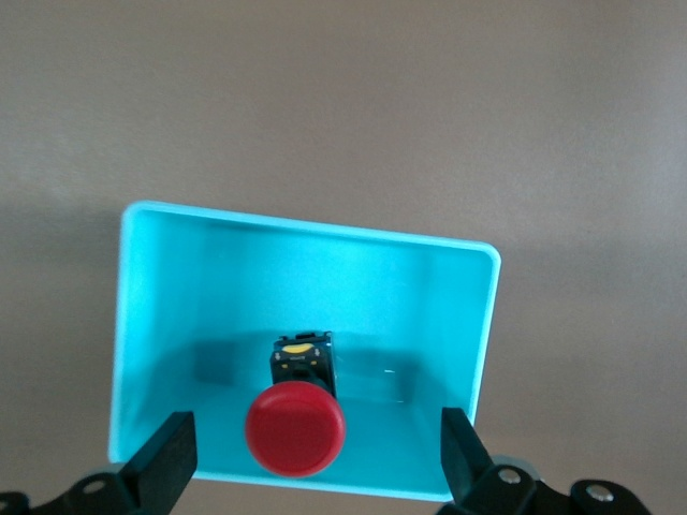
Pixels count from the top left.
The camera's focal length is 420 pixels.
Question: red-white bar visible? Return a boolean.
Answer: false

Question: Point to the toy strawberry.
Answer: I'd need a view that shows the toy strawberry, and this one doesn't.

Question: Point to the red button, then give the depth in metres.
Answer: (295, 429), 0.15 m

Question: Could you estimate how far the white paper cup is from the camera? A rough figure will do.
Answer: I can't find the white paper cup in this picture.

